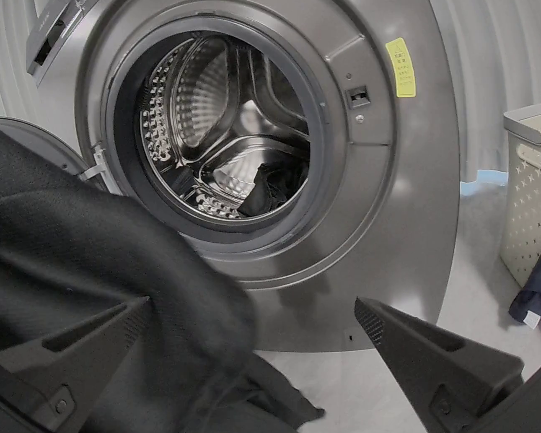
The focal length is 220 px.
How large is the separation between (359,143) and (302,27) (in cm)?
12.7

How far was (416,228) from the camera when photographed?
23.8 cm

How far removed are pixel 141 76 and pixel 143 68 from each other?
0.019 meters

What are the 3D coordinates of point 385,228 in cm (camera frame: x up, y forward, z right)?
(-1.7, 24.6, 13.7)

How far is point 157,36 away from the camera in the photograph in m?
0.174

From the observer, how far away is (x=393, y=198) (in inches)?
8.84

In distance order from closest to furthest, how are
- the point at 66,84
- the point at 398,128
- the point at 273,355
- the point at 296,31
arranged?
the point at 296,31
the point at 398,128
the point at 66,84
the point at 273,355

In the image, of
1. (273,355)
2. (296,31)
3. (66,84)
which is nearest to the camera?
(296,31)

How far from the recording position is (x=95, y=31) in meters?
0.169

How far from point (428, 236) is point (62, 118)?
0.589 m

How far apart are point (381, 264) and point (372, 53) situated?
0.245 m

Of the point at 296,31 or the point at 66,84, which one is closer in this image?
the point at 296,31

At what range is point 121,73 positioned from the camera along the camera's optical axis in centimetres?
20.2

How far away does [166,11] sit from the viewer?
0.162 metres

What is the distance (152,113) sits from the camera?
1.126ft

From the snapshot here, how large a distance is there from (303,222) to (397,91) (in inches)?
6.86

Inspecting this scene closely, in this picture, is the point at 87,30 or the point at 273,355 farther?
the point at 273,355

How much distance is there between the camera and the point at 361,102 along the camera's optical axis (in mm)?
185

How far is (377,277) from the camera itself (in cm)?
28.7

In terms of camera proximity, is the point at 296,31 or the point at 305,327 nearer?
the point at 296,31

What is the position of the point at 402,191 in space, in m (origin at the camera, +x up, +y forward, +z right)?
(0.024, 0.219, 0.144)

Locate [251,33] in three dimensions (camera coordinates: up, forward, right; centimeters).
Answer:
(17.4, 16.5, -1.5)

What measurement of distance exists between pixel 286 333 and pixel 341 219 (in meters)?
0.274
